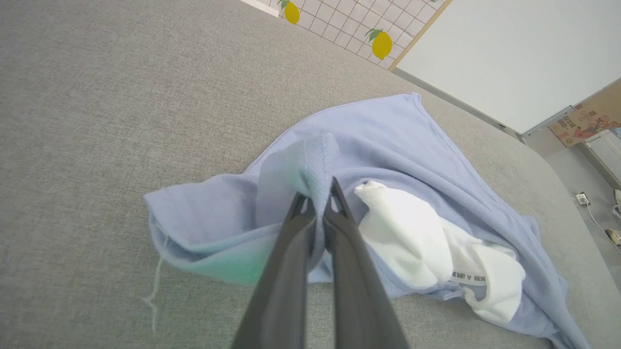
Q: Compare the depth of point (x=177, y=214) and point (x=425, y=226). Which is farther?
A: Point (x=425, y=226).
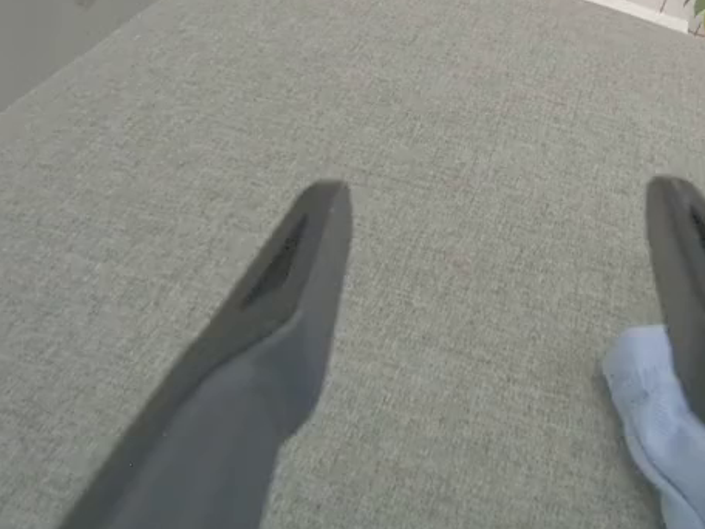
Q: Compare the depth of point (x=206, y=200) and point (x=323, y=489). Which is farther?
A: Point (x=206, y=200).
